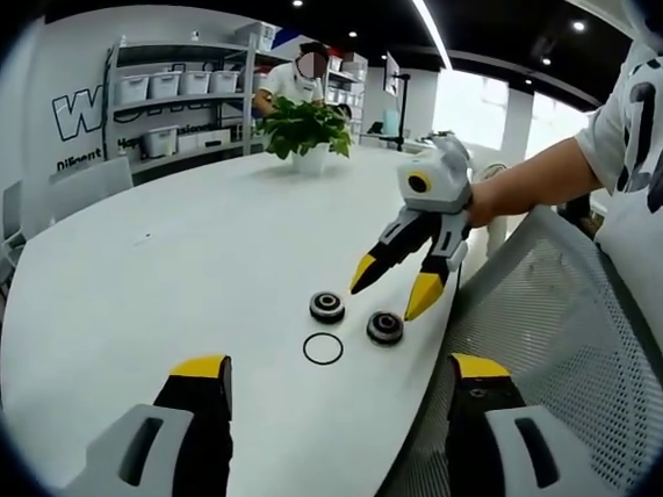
Exceeds 5.3 centimeters in width: the small metal wheel at (326, 305)?

Nope

In terms of distance to the camera, which is greater: the potted plant at (305, 131) or the small metal wheel at (326, 305)?

The potted plant

